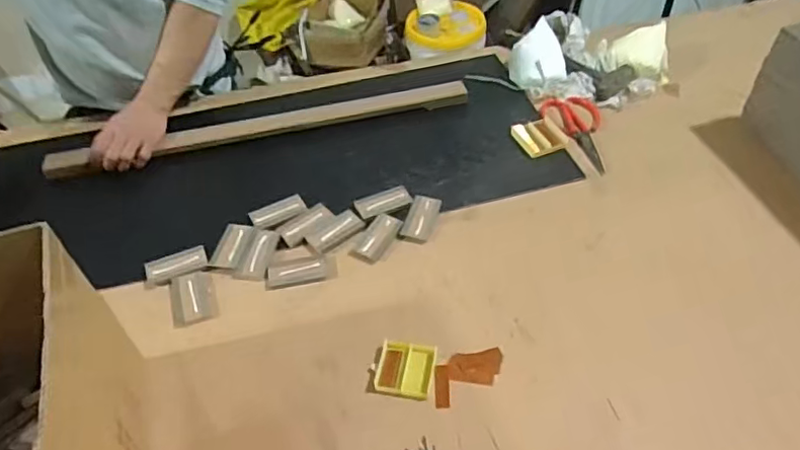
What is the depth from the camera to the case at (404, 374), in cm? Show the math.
Edges: (373, 365), (432, 376)
Physical size parallel to the image plane ≈ 7.1 cm
Size in the image = √((432 − 373)² + (376 − 365)²) = 60 px
Focal length ≈ 590 px
Depth = focal length × physical size / size in the image = 590 × 7.1 / 60 = 69.8 cm
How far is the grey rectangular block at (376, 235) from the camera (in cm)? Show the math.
Edges: (393, 216), (361, 259)
Physical size parallel to the image plane ≈ 7.7 cm
Size in the image = √((393 − 361)² + (259 − 216)²) = 54 px
Depth = focal length × physical size / size in the image = 590 × 7.7 / 54 = 84.1 cm
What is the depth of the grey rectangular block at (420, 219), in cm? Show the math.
Edges: (431, 197), (412, 241)
Physical size parallel to the image plane ≈ 7.0 cm
Size in the image = √((431 − 412)² + (241 − 197)²) = 48 px
Depth = focal length × physical size / size in the image = 590 × 7.0 / 48 = 86.0 cm
